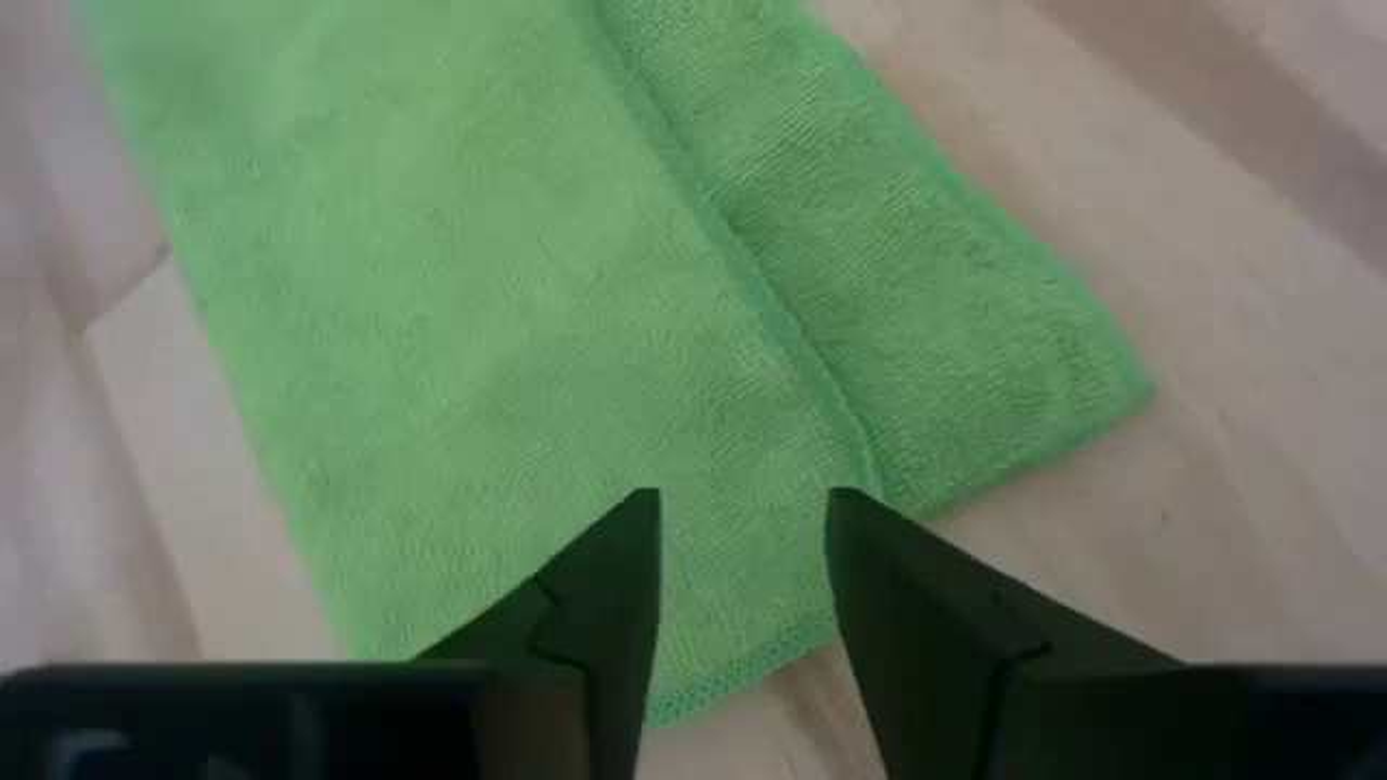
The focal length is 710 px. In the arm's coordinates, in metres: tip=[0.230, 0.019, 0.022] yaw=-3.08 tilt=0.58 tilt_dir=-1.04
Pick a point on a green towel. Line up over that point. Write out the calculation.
Green towel: pixel (590, 250)
Where the gripper would land: (791, 510)
Gap right in the image ~ -0.047 m
Gap up in the image ~ 0.059 m
Image right, in the arm's axes = (cos(yaw), sin(yaw)) = (cos(-3.08), sin(-3.08)) = (-0.998, -0.062)
Image up, in the arm's axes = (-sin(yaw), cos(yaw)) = (0.062, -0.998)
Move = gap right * image right + gap up * image up = -0.047 * (-0.998, -0.062) + 0.059 * (0.062, -0.998) = (0.051, -0.056) m
Goal = tip + move = (0.230, 0.019) + (0.051, -0.056) = (0.281, -0.037) m
Length of the move = sqrt(0.051**2 + (-0.056)**2) = 0.076 m
Already lined up (within 0.02 m)? 0.076 >= 0.02, so no
